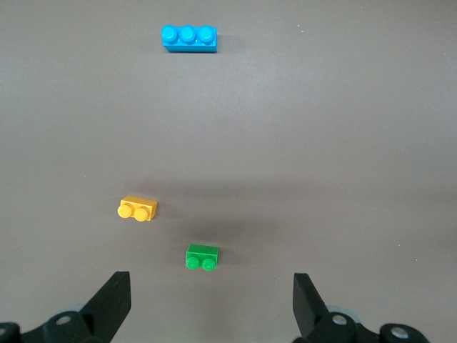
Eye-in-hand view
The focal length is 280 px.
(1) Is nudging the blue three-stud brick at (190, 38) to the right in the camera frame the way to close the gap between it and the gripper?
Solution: yes
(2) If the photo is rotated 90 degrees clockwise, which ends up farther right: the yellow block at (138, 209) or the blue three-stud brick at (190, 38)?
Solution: the blue three-stud brick
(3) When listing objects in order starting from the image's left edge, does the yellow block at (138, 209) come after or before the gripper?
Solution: before
